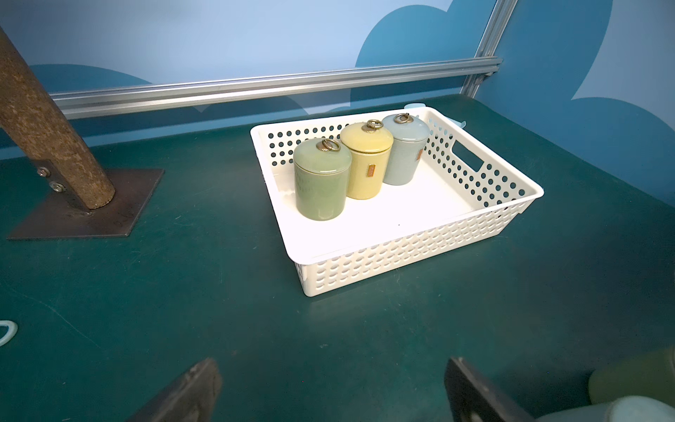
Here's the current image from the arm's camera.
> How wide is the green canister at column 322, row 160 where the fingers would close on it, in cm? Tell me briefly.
Probably around 7.3 cm.
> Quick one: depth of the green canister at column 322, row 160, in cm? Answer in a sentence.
The camera is 29.7 cm from the green canister at column 322, row 160.
